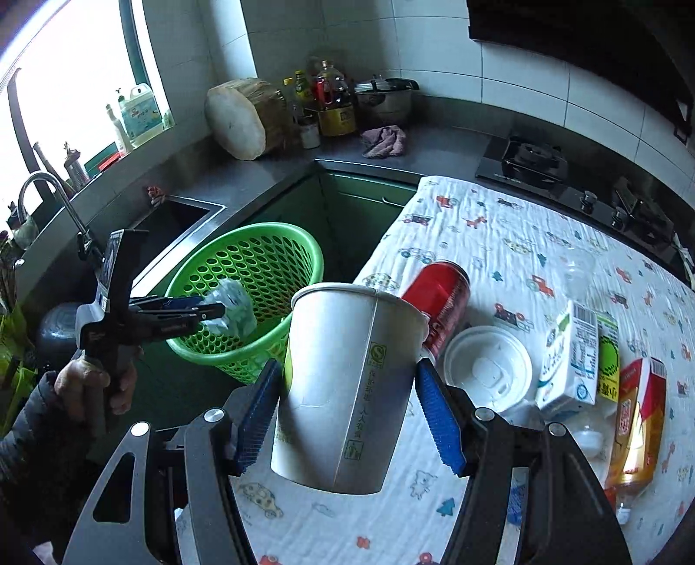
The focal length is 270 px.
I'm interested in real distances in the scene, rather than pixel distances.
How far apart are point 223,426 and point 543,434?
0.105 metres

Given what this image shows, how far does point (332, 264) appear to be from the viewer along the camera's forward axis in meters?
0.977

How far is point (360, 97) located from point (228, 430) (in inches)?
39.02

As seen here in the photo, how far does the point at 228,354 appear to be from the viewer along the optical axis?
281 millimetres

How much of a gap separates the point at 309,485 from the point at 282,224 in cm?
41.1

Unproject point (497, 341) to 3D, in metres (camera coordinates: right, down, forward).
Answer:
(0.162, 0.049, 0.252)

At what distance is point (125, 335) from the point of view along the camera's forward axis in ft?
0.557

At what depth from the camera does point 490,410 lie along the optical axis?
0.076 m

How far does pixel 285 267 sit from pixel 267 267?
0.040 m

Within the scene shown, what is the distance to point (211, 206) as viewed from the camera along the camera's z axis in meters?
0.603

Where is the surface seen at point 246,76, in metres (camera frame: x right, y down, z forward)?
(-0.352, -0.771, 0.655)

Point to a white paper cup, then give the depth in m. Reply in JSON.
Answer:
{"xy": [343, 383], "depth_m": 0.095}

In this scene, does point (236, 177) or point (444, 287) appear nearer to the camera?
point (444, 287)

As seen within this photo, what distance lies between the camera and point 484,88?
65.0 cm

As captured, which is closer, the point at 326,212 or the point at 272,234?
the point at 272,234

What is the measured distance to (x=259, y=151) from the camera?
71.9 cm

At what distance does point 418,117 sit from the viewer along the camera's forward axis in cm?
87.0

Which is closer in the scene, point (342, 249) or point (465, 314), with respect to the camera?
point (465, 314)
